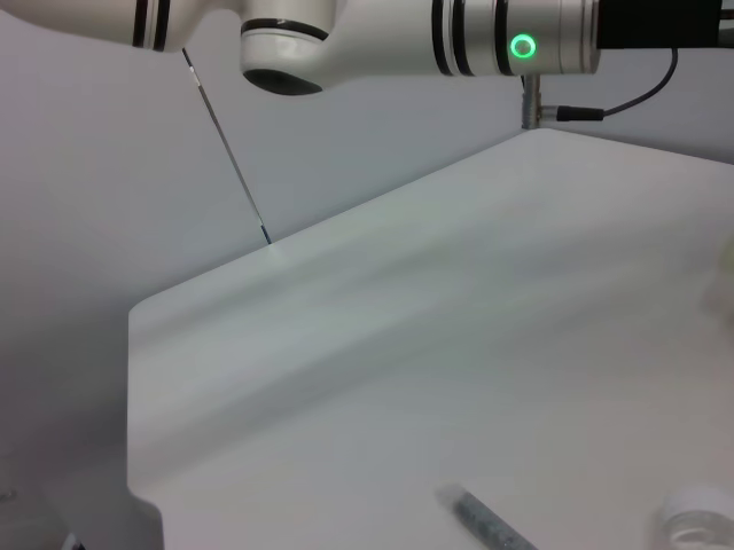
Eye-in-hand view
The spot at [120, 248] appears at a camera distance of 84.8 cm.
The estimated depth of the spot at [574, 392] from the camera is 44.1 cm.
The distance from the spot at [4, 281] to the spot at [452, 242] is 52.2 cm.
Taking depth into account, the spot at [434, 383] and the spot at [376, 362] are 6.6 cm apart.
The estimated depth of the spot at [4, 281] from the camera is 81.5 cm.
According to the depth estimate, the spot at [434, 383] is 49.8 cm from the camera.
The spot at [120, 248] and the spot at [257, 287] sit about 19.7 cm from each other.
